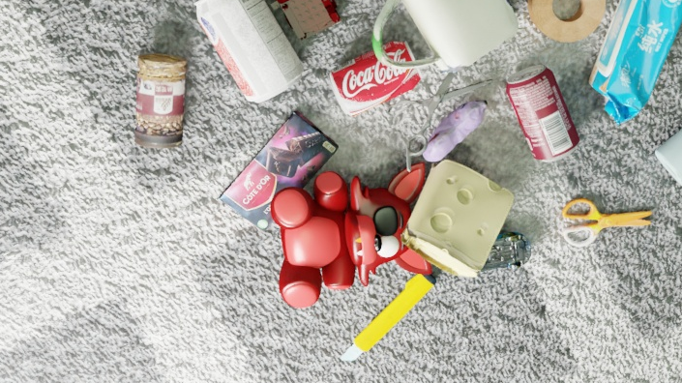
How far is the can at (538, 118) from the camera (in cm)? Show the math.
Edge pixels: (524, 69), (560, 157)
Actual size across the view ~ 12.0 cm
Size in the image = sqrt((560 - 524)**2 + (157 - 69)**2) = 95 px
Focal length ~ 890 px
Distance = focal length * actual size / size in the image = 890 * 12.0 / 95 = 112.4 cm
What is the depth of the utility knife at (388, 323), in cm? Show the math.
Edge pixels: (430, 274), (348, 361)
Actual size across the view ~ 16.1 cm
Size in the image = sqrt((430 - 348)**2 + (361 - 274)**2) = 120 px
Distance = focal length * actual size / size in the image = 890 * 16.1 / 120 = 119.4 cm
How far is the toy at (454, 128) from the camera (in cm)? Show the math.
Edge pixels: (423, 157), (484, 101)
Actual size across the view ~ 10.5 cm
Size in the image = sqrt((484 - 423)**2 + (157 - 101)**2) = 83 px
Distance = focal length * actual size / size in the image = 890 * 10.5 / 83 = 112.6 cm
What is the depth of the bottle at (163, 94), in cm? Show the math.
Edge pixels: (162, 54), (158, 147)
Actual size across the view ~ 11.3 cm
Size in the image = sqrt((162 - 158)**2 + (147 - 54)**2) = 93 px
Distance = focal length * actual size / size in the image = 890 * 11.3 / 93 = 108.1 cm
